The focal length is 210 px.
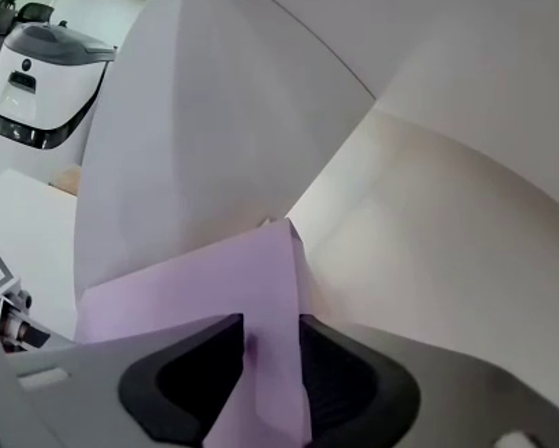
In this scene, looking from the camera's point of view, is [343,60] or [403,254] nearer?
[343,60]

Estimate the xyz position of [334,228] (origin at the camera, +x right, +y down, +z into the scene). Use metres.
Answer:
(0.076, 0.007, 0.283)

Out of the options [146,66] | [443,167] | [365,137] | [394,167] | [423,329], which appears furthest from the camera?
[365,137]

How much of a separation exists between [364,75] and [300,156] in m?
0.101

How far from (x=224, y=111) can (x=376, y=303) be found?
23.5 centimetres

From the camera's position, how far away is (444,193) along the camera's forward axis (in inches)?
6.87

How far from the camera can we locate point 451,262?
15.1 centimetres

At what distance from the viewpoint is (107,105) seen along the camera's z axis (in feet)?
0.416

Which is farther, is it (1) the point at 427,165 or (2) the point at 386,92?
(1) the point at 427,165

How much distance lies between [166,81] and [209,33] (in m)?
0.051

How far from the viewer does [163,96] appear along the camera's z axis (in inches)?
5.44

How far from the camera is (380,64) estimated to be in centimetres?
12.5

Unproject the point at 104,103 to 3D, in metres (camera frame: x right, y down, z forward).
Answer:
(-0.146, -0.100, 0.125)

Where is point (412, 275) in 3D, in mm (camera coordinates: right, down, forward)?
(127, 50, 178)

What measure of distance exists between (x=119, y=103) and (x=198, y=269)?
15.3 centimetres

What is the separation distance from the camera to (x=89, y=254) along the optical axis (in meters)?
0.208

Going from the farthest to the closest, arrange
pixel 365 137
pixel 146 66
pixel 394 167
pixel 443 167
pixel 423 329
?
pixel 365 137 > pixel 394 167 > pixel 443 167 > pixel 423 329 > pixel 146 66

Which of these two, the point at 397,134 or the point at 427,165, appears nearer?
the point at 427,165

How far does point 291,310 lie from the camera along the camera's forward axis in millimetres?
108

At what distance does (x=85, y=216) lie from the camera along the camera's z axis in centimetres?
17.7

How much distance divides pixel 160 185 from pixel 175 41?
0.129 metres

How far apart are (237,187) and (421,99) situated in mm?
187

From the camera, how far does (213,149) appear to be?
18.0 cm
